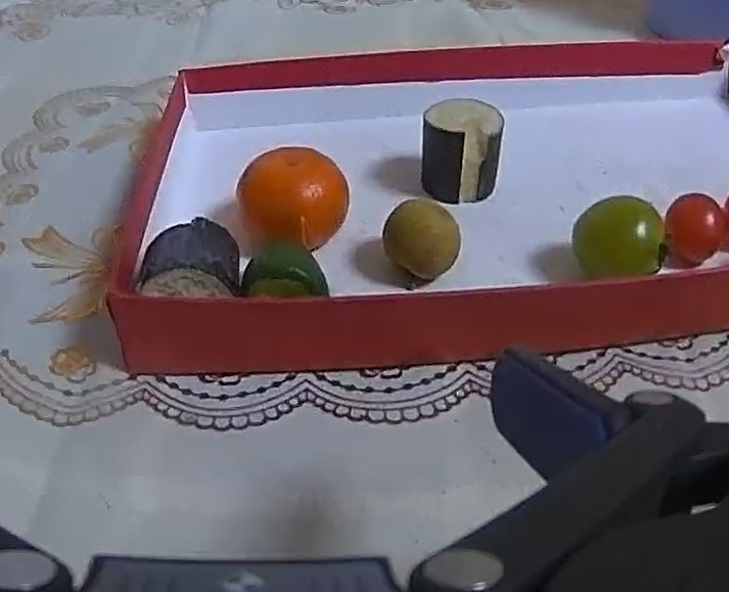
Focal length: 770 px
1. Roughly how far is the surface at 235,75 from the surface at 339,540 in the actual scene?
25.3 centimetres.
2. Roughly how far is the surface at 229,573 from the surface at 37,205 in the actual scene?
30.2 centimetres.
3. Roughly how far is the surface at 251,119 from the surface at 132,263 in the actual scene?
15.1 centimetres.
